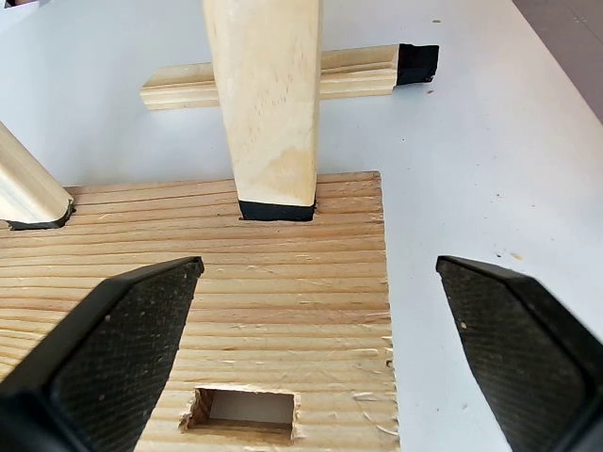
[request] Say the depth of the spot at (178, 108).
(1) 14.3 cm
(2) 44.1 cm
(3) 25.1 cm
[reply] 3
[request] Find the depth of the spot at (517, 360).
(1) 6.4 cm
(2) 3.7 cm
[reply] 1
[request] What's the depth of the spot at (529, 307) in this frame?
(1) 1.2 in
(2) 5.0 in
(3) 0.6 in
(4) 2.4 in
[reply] 4
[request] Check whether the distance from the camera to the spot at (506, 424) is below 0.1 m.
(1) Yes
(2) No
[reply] 1
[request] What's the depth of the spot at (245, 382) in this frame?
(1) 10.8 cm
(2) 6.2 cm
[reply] 1
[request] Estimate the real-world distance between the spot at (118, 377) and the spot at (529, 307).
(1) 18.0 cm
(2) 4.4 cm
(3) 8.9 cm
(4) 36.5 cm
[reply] 3
